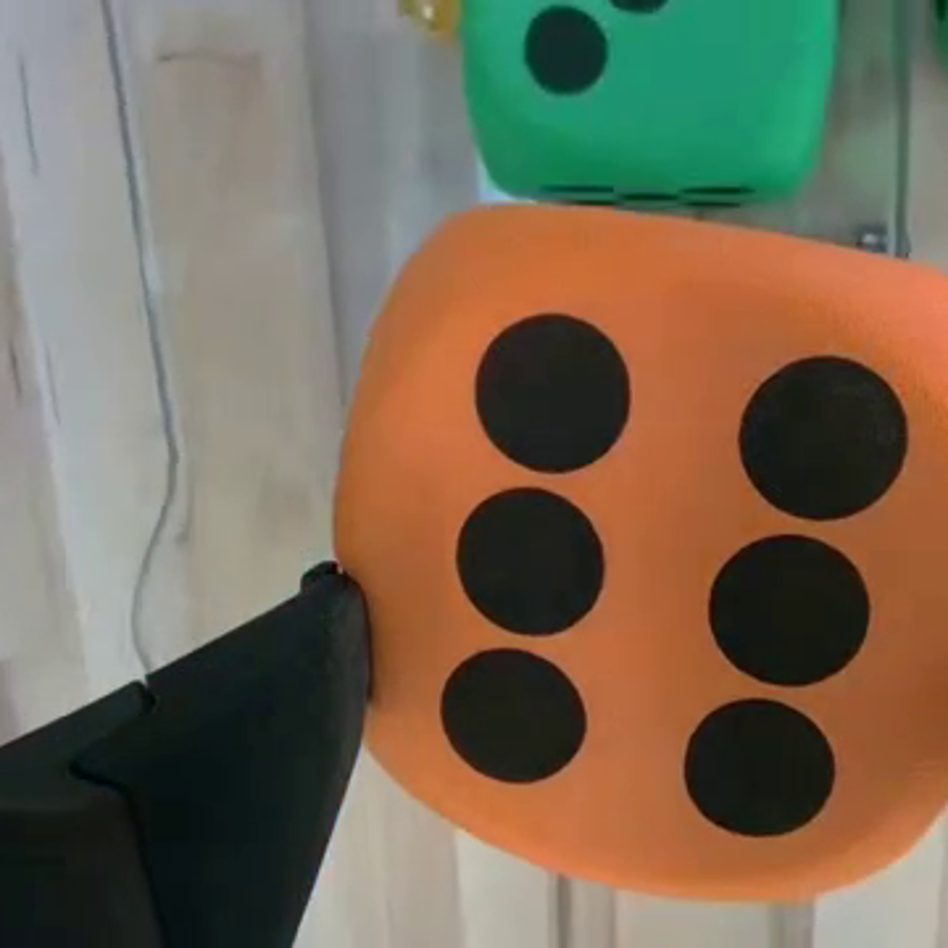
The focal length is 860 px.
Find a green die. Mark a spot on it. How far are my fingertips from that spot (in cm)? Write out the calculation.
Where the fingertips would meet: pixel (688, 621), depth ~ 10.9 cm
Green die: pixel (646, 101), depth ~ 17.5 cm
Forward = object depth - fingertip depth = 17.5 - 10.9 = 6.6 cm
Right of the fingertips ~ -0.2 cm
Down from the fingertips ~ -9.5 cm
Straight-line distance = sqrt(forward**2 + right**2 + down**2) = sqrt(6.6**2 + (-0.2)**2 + (-9.5)**2) = 11.6 cm
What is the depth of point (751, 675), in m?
0.098
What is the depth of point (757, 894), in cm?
10.4
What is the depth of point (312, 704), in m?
0.086
